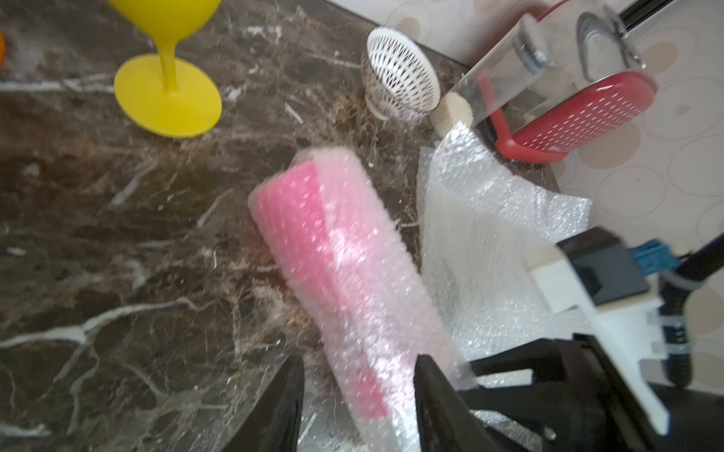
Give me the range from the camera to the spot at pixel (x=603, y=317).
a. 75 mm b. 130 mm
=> b
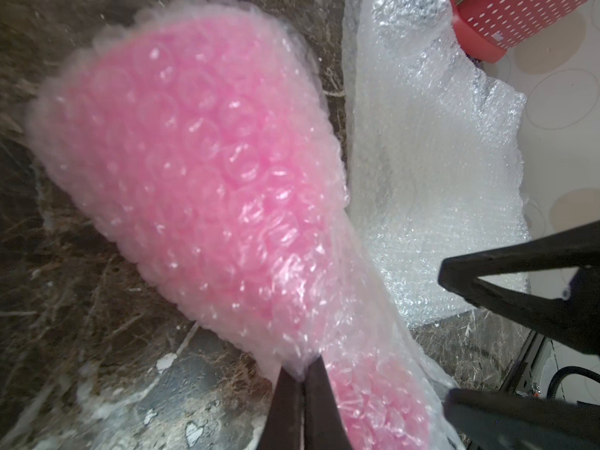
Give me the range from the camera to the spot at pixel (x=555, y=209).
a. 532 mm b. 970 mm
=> a
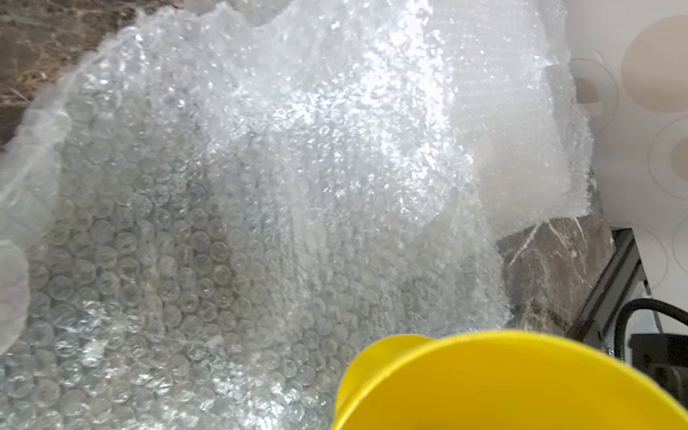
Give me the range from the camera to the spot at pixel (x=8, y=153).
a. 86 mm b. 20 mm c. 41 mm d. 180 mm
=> d
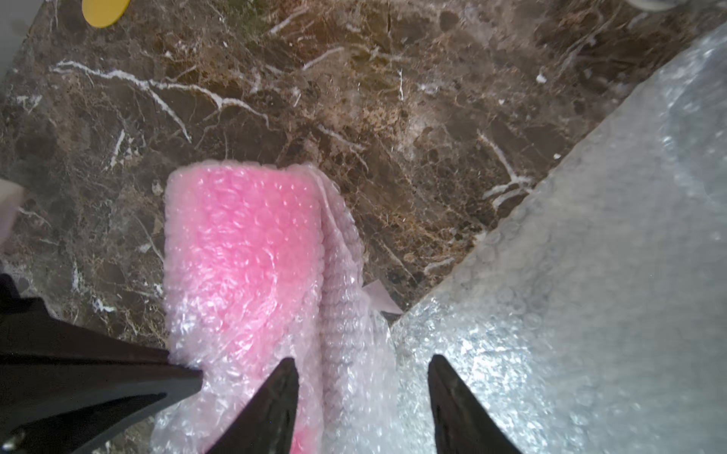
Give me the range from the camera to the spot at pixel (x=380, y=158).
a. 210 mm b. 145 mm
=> a
